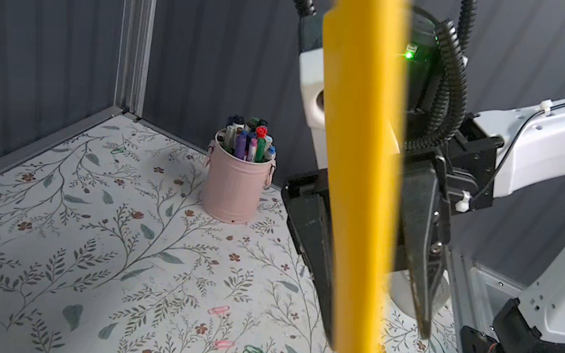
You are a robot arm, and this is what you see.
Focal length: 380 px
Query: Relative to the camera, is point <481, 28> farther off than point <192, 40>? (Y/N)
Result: N
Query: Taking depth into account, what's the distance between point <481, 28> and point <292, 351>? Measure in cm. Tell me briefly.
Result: Straight line: 55.8 centimeters.
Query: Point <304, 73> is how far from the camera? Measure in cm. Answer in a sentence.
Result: It's 19.6 centimeters away.
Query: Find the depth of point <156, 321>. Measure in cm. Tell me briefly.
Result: 46.9 centimeters or so.
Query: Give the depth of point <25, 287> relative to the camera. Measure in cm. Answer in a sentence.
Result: It's about 46.1 centimeters away.
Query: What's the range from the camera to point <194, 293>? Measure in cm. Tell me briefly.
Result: 51.7 centimeters from the camera.
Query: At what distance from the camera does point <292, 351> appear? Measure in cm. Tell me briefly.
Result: 48.7 centimeters or so.
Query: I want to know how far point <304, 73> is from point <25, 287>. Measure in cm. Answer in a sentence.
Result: It comes to 42.4 centimeters.
